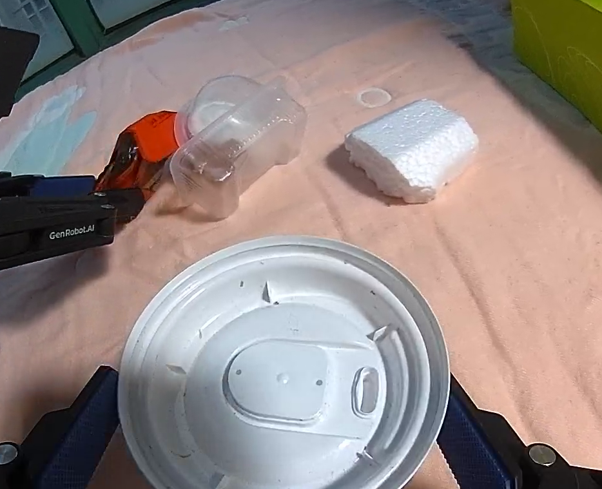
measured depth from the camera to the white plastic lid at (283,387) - 10.2 cm
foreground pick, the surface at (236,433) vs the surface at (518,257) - The surface at (236,433)
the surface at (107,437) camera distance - 9.1 cm
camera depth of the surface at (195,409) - 10.1 cm
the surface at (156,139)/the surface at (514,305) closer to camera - The surface at (514,305)
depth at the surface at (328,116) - 26.9 cm
